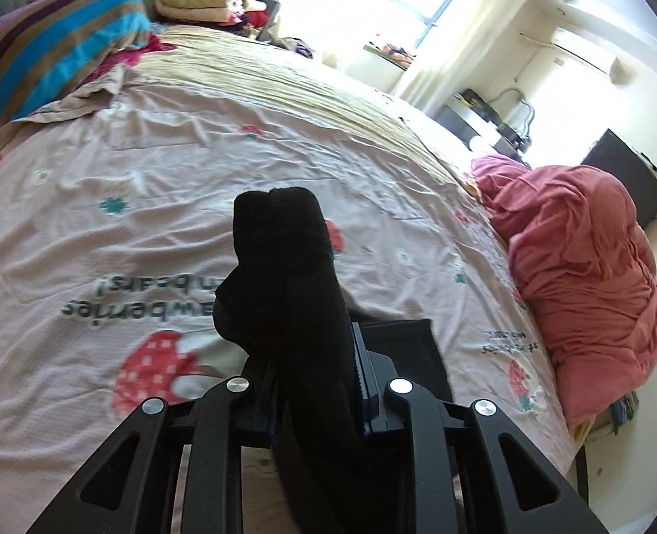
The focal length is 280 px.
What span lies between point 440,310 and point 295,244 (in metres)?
0.392

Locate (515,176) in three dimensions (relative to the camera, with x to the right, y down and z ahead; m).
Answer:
(0.710, -0.339, 0.850)

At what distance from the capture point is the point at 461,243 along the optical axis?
59.9 centimetres

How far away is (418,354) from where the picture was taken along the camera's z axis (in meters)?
0.330

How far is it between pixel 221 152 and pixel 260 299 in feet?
1.252

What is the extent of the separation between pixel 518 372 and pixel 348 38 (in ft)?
9.086

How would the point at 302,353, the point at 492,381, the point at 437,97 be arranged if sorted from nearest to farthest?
the point at 302,353
the point at 492,381
the point at 437,97

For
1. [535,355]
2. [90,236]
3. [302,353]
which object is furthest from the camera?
[535,355]

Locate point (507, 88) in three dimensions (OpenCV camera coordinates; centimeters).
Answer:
(202.0, -197.0, 216.1)

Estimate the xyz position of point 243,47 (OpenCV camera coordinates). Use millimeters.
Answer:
(-364, -969, 912)

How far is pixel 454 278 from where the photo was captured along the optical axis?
1.652 ft

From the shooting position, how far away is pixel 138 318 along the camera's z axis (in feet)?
0.688

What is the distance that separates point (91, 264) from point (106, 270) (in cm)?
2.1

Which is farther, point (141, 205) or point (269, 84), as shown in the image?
point (269, 84)

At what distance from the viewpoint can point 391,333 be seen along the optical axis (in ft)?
1.077

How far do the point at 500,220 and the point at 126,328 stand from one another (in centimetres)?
100.2

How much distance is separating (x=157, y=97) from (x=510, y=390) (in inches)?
33.95

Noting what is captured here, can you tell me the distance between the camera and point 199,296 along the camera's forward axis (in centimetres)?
25.7

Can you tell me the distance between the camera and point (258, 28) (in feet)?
4.817

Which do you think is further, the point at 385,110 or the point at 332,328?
the point at 385,110

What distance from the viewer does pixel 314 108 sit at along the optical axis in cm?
71.2

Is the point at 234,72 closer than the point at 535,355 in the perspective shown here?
No

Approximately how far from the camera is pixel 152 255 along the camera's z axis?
243 mm
